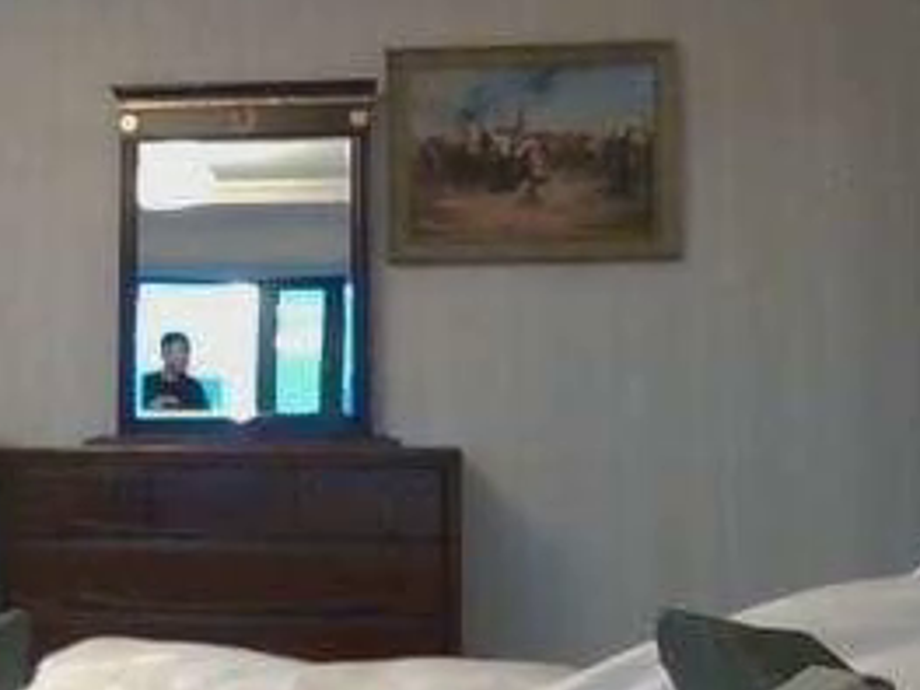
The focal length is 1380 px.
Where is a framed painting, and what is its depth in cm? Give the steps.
Location: (533, 155)
Edges: (393, 152), (680, 152)
Size in pixels = 680 − 393 = 287 px
Physical size ≈ 77.7 cm
Depth = focal length × physical size ÷ size in pixels = 1380 × 77.7 ÷ 287 = 373.6 cm
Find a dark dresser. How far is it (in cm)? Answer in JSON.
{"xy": [316, 551], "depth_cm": 326.8}
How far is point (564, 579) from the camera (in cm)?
367.3
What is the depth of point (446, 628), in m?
3.239
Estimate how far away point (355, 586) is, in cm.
325.5
